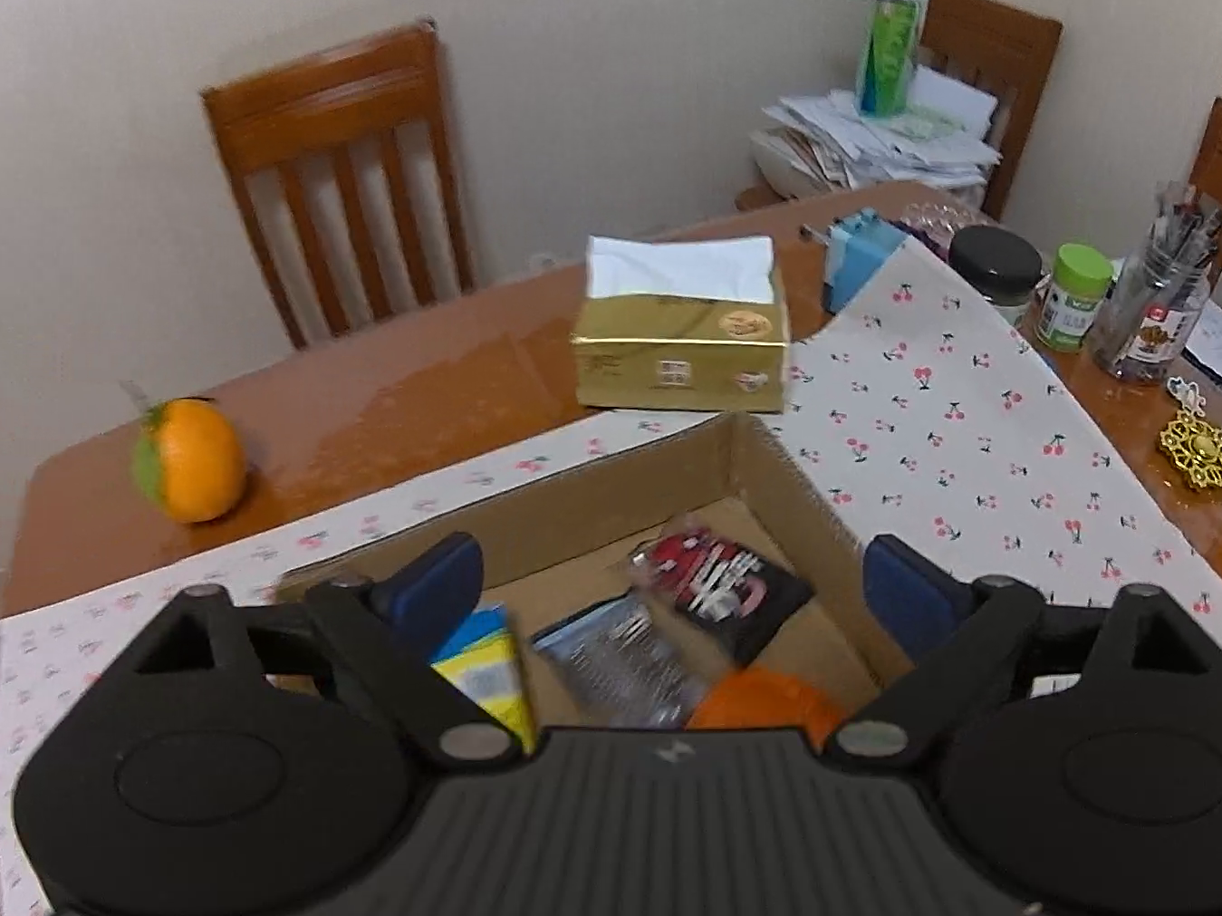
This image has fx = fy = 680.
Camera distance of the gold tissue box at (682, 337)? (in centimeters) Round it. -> The z-distance from the camera to the gold tissue box at (682, 337) is 40 centimeters.
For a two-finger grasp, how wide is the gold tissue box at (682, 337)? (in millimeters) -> The estimated width of the gold tissue box at (682, 337) is 131 millimeters.
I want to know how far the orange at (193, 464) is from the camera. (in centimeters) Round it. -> The camera is separated from the orange at (193, 464) by 34 centimeters.
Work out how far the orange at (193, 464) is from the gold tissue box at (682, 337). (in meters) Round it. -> As the crow flies, the orange at (193, 464) to the gold tissue box at (682, 337) is 0.32 meters.
